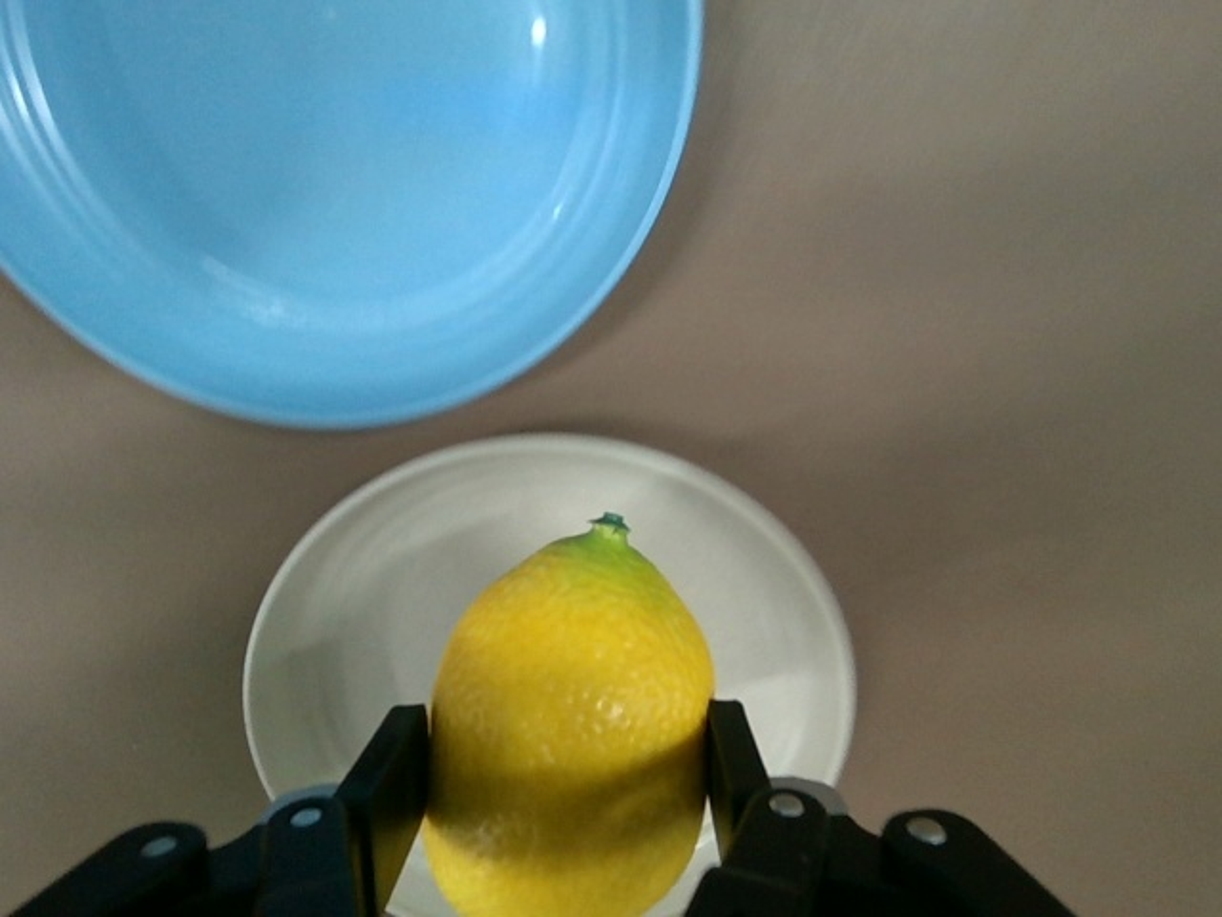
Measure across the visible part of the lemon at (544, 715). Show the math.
Actual size ≈ 5.3 cm
Edge pixels: (432, 707), (704, 727)
Size in pixels = √((704 - 432)² + (727 - 707)²) = 273 px
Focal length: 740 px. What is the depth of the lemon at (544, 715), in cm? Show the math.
Depth = focal length · actual size / size in pixels = 740 · 5.3 / 273 = 14.4 cm
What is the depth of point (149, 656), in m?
0.262
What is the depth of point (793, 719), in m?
0.252
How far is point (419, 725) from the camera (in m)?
0.147
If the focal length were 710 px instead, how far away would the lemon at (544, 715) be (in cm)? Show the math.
Depth = focal length · actual size / size in pixels = 710 · 5.3 / 273 = 13.8 cm
